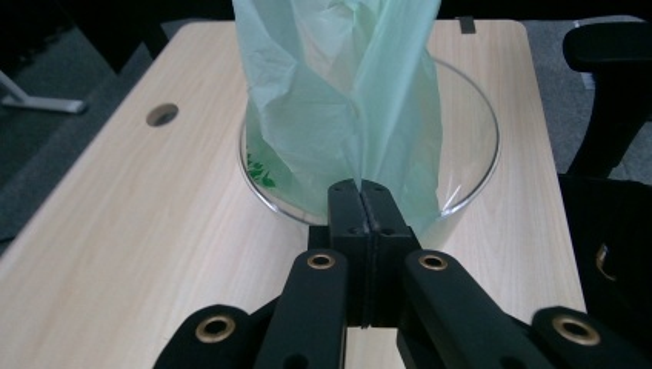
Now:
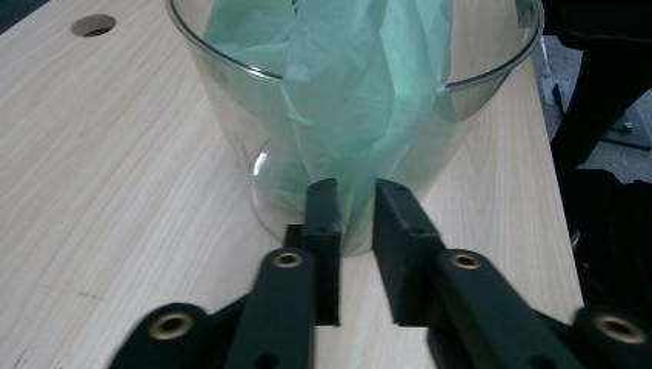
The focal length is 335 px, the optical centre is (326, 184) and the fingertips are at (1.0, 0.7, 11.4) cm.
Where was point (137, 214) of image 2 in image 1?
[221, 277]
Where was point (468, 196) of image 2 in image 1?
[483, 237]
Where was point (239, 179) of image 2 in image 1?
[291, 243]
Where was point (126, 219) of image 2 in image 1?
[214, 282]
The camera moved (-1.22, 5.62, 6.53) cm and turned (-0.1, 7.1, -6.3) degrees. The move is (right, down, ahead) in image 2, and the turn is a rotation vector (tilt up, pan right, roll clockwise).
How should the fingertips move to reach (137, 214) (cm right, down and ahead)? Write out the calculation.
In image 1: (221, 277)
Lens distortion: small
With the camera's turn undone = (221, 277) rotated by (0.1, -7.1, 6.3) degrees = (163, 266)
Shift in y = 266 - 214 = 52 px
Pixels from centre = 266 - 184 = 82 px
Depth = (focal length * move down - pixels from centre * move ahead) / shift = (335 * 5.62 - 82 * 6.53) / 52 = (1882.7 - 535.46) / 52 = 1347.24 / 52 = 25.9 cm
Right of the camera = (x - centre x) * depth / focal length = (137 - 326) * 25.9 / 335 = -14.6 cm
Down from the camera = (y - centre y) * depth / focal length = (214 - 184) * 25.9 / 335 = 2.3 cm
Offset = (right, down, depth) - fingertips = (-14.6, 2.3, 25.9) - (1.0, 0.7, 11.4) = (-15.6, 1.6, 14.5) cm
Would closing now pinch that exact spot? no
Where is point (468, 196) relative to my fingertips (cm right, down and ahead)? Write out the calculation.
In image 1: (483, 237)
Lens distortion: small
With the camera's turn undone = (483, 237) rotated by (0.1, -7.1, 6.3) degrees = (429, 248)
Shift in y = 248 - 196 = 52 px
Pixels from centre = 248 - 184 = 64 px
Depth = (focal length * move down - pixels from centre * move ahead) / shift = (335 * 5.62 - 64 * 6.53) / 52 = (1882.7 - 417.92) / 52 = 1464.78 / 52 = 28.2 cm
Right of the camera = (x - centre x) * depth / focal length = (468 - 326) * 28.2 / 335 = 12.0 cm
Down from the camera = (y - centre y) * depth / focal length = (196 - 184) * 28.2 / 335 = 1.0 cm
Offset = (right, down, depth) - fingertips = (12.0, 1.0, 28.2) - (1.0, 0.7, 11.4) = (11.0, 0.3, 16.8) cm
Would closing now pinch that exact spot? no
